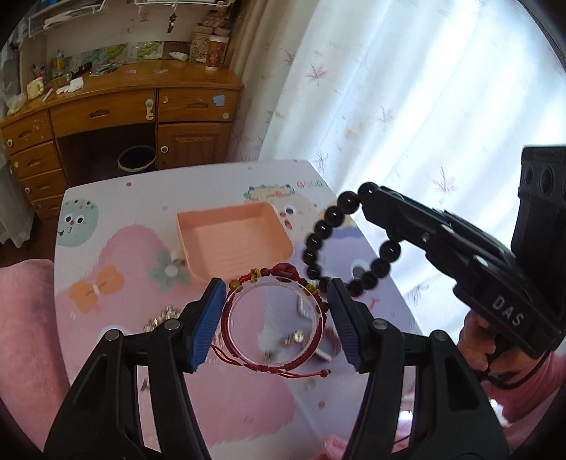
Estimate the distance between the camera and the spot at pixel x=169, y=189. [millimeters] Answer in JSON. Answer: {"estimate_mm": 413}
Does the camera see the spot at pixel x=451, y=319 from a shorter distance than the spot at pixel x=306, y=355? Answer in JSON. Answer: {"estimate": false}
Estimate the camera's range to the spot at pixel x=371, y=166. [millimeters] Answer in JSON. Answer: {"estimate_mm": 464}
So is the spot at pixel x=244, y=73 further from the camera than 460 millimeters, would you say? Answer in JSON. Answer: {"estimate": true}
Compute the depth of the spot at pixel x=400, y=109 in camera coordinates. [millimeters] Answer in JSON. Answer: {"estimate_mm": 365}
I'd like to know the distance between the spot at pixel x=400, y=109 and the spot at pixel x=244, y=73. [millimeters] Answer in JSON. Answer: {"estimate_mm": 701}
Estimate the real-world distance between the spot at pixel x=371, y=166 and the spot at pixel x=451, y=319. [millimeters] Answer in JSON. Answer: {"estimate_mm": 400}
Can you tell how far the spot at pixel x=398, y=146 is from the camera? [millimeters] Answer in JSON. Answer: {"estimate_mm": 388}
